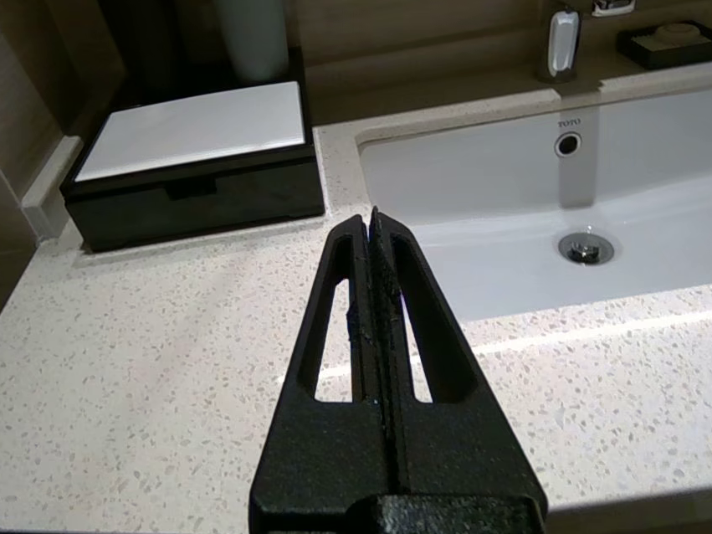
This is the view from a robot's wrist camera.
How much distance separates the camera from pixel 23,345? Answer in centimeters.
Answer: The depth is 39.4 centimeters.
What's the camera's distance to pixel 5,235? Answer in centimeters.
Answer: 48.6 centimeters.
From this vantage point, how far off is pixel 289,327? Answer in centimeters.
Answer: Its depth is about 38.3 centimeters.
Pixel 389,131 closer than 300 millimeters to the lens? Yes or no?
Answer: no
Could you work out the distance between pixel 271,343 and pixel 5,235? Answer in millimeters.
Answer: About 303 millimeters apart.
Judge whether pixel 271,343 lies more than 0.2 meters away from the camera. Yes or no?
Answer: yes
